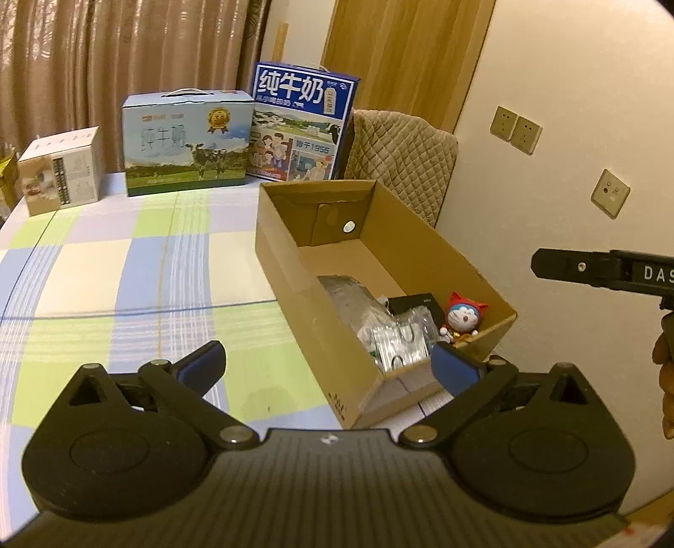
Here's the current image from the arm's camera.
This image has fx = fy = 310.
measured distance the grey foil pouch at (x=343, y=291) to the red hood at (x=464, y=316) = 15.7 centimetres.
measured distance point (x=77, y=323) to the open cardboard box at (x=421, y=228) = 51.8 centimetres.
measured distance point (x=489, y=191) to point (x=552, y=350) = 49.7 centimetres.
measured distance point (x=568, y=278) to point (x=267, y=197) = 36.1 centimetres.
